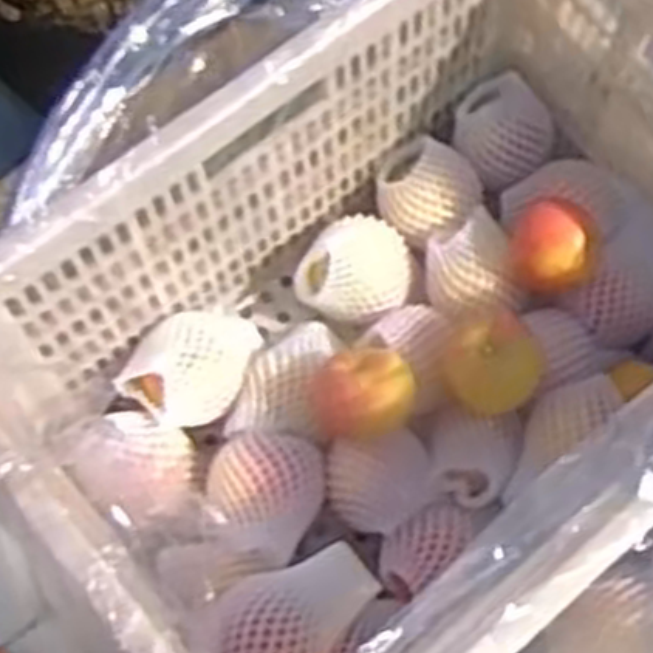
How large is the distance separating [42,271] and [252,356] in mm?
217

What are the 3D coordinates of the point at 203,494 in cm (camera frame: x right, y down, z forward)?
(-8.6, 11.8, 84.1)

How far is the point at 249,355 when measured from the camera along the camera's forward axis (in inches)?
36.13

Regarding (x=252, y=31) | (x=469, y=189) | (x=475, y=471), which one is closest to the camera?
(x=252, y=31)

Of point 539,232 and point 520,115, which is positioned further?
point 520,115

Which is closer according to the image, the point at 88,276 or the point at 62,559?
the point at 62,559

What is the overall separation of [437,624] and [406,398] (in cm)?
22.7

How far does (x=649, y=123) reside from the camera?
33.94 inches

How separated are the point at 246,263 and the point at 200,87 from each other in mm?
213

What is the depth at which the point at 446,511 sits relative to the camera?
85.6 cm

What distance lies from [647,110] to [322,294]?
281mm

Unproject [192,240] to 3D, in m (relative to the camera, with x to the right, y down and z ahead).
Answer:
(-0.095, -0.061, 0.854)

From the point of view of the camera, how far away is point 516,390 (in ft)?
2.759

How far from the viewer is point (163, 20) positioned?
77.5 cm

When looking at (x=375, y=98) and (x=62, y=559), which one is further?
(x=375, y=98)

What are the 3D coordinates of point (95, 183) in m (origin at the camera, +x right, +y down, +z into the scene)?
(-0.140, -0.087, 0.730)

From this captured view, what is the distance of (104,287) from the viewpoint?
81.3 cm

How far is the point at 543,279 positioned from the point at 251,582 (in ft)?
1.011

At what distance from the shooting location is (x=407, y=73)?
34.43 inches

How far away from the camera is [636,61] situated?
2.746ft

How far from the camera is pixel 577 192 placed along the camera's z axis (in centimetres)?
94.3

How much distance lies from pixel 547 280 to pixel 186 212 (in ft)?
0.891

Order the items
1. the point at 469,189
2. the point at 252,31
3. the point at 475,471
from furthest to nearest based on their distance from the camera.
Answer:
1. the point at 469,189
2. the point at 475,471
3. the point at 252,31
